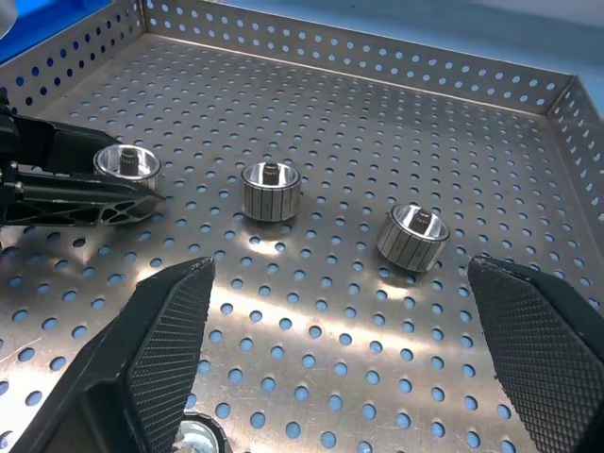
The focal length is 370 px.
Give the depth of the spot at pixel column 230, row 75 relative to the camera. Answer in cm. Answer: 35.0 centimeters
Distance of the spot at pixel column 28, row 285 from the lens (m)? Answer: 0.188 meters
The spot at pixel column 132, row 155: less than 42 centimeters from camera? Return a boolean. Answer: true
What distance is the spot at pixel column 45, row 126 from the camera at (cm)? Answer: 20.6 centimeters
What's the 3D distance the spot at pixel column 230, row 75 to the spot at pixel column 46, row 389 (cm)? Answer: 28.9 centimeters
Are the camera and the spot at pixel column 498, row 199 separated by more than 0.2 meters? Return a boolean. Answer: true
